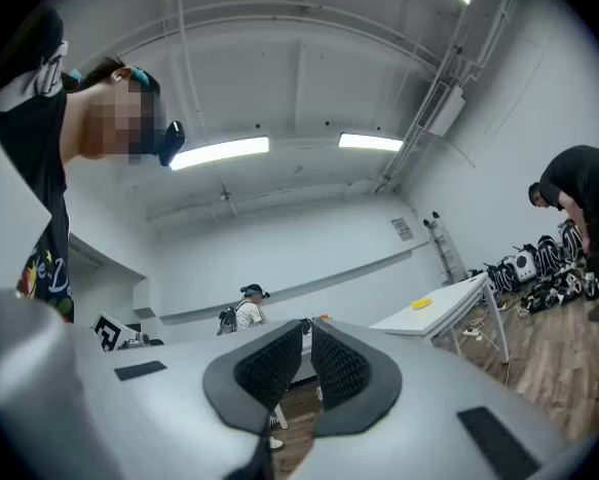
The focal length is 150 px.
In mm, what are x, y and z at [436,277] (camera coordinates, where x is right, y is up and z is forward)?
(2992, -808, 2680)

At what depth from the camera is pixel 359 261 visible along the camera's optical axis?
8.746 ft

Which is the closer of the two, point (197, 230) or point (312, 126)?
point (312, 126)

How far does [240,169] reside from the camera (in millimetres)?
2363

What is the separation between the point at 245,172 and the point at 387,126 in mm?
2791

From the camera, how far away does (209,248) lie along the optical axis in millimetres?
2613

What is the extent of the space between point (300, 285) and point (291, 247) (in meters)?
0.680

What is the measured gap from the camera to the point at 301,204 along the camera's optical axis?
3167mm

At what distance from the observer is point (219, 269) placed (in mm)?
2454

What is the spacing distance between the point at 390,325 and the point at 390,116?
3.294 m

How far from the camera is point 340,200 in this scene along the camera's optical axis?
10.761 feet

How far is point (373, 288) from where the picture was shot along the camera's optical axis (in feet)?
8.393

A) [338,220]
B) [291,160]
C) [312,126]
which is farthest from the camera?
[338,220]

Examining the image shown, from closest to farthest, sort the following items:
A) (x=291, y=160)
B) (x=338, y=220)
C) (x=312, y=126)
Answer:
(x=312, y=126)
(x=291, y=160)
(x=338, y=220)

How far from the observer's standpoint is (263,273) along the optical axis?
97.45 inches

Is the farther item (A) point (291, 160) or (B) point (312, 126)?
(A) point (291, 160)

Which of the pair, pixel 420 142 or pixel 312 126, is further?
pixel 420 142

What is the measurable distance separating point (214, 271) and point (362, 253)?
2.647 meters

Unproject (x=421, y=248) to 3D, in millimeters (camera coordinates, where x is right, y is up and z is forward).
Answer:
(2774, -182, 2968)

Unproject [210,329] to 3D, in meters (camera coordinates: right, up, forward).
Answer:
(-1.446, -1.433, 2.103)

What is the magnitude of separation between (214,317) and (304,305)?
149.6 centimetres

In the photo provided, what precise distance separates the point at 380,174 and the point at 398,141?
4.349 feet

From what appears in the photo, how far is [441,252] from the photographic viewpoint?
2.720 meters
